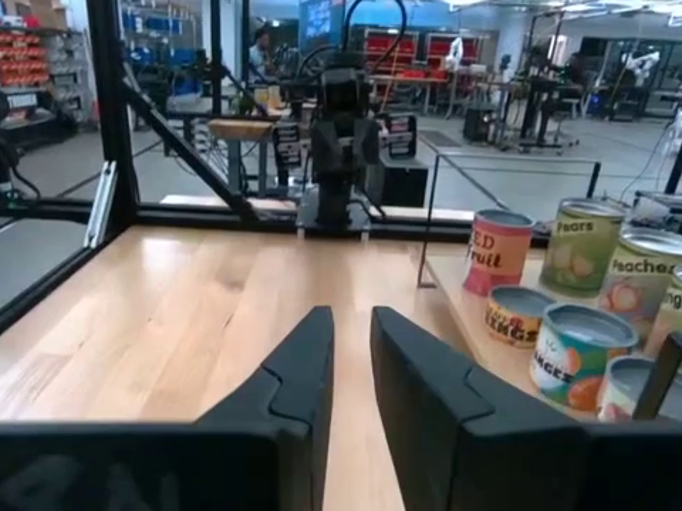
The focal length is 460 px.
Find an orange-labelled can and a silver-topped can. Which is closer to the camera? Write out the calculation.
Orange-labelled can: at (502, 227), depth ≈ 47.9 cm
Silver-topped can: at (652, 249), depth ≈ 39.5 cm
Comparison: 39.5 < 47.9
Closer to the camera: silver-topped can
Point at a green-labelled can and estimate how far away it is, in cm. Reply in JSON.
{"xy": [590, 219], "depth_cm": 48.3}
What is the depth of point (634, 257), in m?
0.41
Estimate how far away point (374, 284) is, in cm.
62.8
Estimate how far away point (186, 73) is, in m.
2.75
